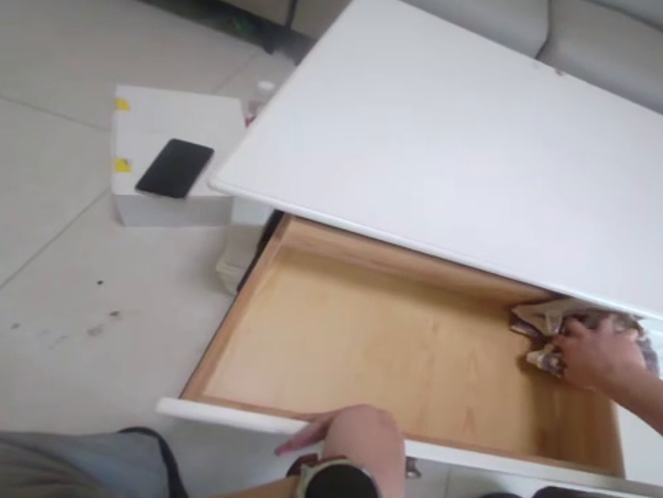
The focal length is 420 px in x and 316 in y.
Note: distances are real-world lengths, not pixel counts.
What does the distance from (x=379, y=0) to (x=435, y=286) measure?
0.650m

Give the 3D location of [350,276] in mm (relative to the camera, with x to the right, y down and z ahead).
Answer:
(29, 51, 586)

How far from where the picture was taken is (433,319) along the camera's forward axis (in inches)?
23.32

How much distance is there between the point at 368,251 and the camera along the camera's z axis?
590 millimetres

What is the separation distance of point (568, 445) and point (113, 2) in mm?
1562

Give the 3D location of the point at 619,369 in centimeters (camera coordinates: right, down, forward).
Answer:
(31.5, 17.4, 41.8)

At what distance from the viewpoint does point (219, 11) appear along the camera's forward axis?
1.228m

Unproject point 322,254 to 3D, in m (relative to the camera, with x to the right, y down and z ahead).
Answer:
(-0.008, 0.011, 0.588)

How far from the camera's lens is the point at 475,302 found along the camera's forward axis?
608 millimetres

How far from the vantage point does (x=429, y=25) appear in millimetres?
747

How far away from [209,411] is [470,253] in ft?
1.306

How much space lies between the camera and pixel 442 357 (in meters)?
0.570

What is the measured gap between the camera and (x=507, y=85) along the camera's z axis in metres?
0.714

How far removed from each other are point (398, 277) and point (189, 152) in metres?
0.478

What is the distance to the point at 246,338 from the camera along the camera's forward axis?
0.532 m

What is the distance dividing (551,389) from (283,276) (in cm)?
44.6

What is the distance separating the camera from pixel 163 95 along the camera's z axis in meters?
0.882
